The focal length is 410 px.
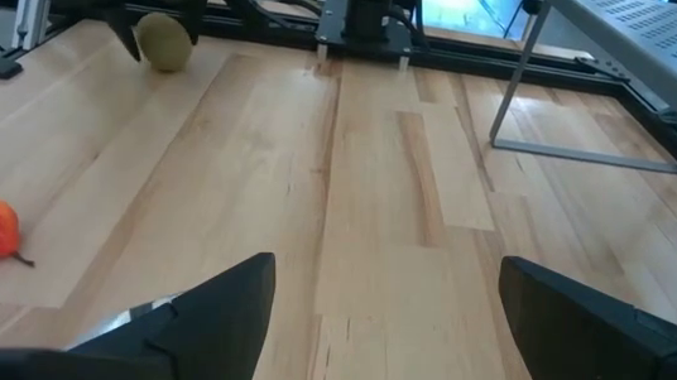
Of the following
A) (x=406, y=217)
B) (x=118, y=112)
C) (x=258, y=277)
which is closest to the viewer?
(x=258, y=277)

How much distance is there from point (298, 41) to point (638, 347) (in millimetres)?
544

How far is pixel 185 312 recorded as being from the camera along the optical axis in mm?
71

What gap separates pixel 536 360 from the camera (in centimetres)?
8.6

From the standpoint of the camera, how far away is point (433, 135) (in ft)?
1.39

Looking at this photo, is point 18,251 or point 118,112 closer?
point 18,251

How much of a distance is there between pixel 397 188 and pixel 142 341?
29.7 centimetres

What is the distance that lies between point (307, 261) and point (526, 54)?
10.39 inches

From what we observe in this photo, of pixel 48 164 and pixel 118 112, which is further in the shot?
pixel 118 112

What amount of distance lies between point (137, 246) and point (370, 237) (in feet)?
0.51

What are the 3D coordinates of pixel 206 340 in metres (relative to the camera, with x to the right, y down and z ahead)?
(-0.022, 0.025, 0.069)

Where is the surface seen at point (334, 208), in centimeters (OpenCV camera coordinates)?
(-0.3, 1.5, 31.8)

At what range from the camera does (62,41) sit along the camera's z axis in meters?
0.49

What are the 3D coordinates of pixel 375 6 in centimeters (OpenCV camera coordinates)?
(4.8, -23.1, 52.0)

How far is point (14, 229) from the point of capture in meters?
0.25

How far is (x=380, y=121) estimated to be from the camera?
0.43 m

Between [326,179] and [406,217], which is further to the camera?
[326,179]

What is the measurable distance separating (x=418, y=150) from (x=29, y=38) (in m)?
0.44

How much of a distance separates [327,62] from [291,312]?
1.217 feet

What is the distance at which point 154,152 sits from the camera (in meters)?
0.35

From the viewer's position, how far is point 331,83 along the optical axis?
1.587ft

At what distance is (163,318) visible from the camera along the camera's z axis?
0.07 metres

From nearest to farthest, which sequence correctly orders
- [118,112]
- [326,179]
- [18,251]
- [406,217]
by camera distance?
[18,251]
[406,217]
[326,179]
[118,112]
